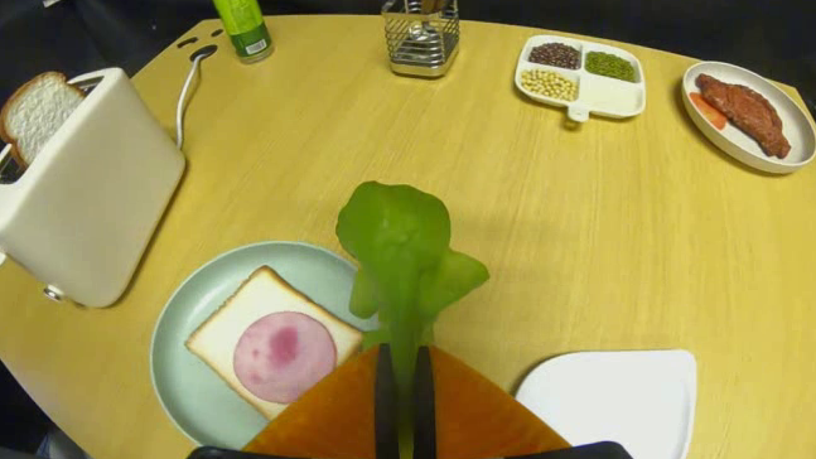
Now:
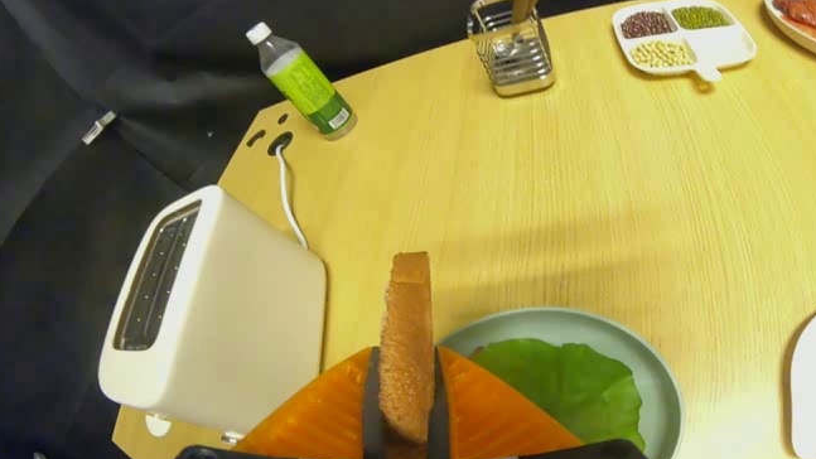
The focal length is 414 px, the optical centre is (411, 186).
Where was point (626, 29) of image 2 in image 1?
[533, 53]
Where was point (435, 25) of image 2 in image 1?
out of view
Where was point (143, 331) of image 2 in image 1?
[15, 171]
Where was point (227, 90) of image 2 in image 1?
out of view
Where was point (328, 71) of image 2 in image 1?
[265, 4]
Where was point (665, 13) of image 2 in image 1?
[580, 51]
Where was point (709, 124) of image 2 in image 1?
[554, 156]
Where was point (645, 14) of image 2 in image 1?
[560, 46]
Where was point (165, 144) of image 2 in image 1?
[112, 25]
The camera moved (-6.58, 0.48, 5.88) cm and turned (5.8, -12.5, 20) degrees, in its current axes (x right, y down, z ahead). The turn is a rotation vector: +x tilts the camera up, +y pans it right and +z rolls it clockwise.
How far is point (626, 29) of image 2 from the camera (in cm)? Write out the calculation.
Same point in image 1: (533, 53)
Lens distortion: too large to triangulate
Estimated depth ~ 42.9 cm
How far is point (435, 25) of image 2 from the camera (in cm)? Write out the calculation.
Same point in image 1: out of view, so can't triangulate
Estimated depth ~ 64.7 cm
